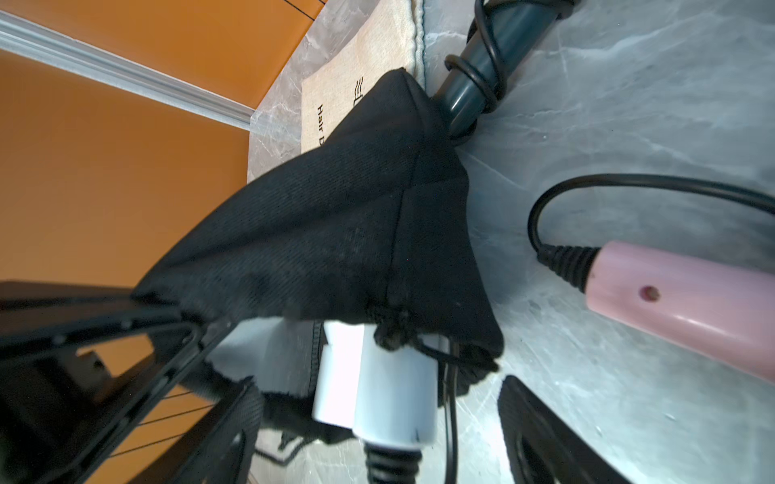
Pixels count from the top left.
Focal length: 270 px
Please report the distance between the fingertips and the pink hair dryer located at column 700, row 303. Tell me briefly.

My estimate: 11.5 cm.

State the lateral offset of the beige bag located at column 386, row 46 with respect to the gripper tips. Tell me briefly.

Probably 0.5 cm right.

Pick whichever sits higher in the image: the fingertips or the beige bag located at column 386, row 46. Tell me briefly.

The beige bag located at column 386, row 46 is higher in the image.

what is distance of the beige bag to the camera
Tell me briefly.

Close to 27.9 cm.

